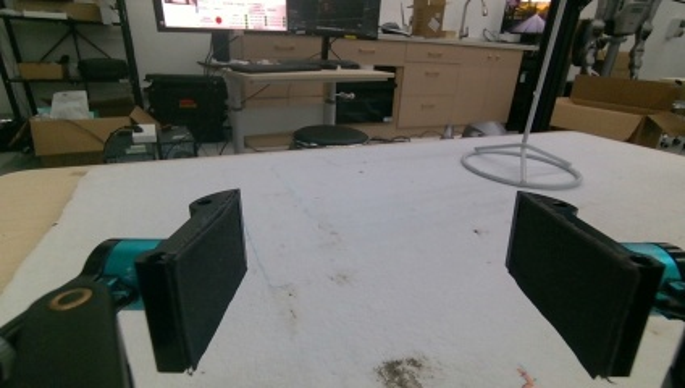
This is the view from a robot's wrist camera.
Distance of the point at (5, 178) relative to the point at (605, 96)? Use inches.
93.6 inches
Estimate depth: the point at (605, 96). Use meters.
1.873 meters
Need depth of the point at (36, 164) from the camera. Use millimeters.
1902 millimeters
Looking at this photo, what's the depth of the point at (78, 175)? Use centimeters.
37.9 centimeters
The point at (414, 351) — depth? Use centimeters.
17.5 centimeters
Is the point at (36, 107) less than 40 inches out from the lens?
no
